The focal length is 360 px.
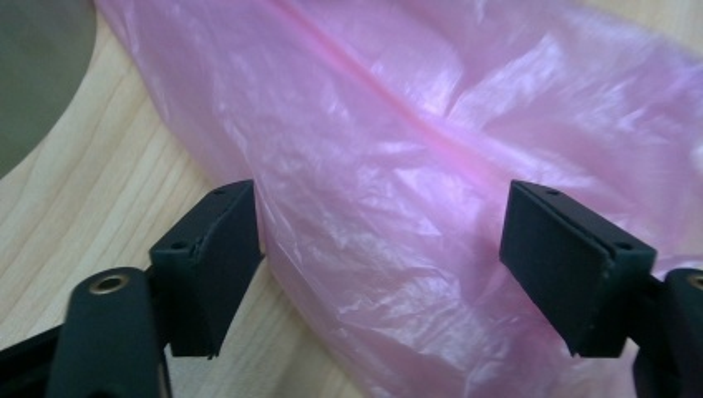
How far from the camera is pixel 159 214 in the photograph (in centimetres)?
11.6

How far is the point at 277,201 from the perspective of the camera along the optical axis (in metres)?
0.108

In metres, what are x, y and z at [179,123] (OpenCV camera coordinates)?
(-0.056, -0.025, 0.118)

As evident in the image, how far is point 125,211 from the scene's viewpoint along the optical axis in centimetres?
11.6

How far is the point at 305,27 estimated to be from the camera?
13.5 centimetres

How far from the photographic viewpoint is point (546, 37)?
0.441 feet

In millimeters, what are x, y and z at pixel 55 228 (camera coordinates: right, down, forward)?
(-95, 9, 115)

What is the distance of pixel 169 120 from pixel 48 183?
0.147 ft

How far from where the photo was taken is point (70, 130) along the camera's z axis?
128 mm

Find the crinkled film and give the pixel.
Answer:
(398, 166)

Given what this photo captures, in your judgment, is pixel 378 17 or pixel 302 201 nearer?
pixel 302 201

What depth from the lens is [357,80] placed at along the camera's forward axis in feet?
0.423

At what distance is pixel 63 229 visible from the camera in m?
0.114

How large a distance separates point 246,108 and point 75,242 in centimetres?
6.9

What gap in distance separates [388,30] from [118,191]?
0.112 meters

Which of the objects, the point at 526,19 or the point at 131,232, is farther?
the point at 526,19
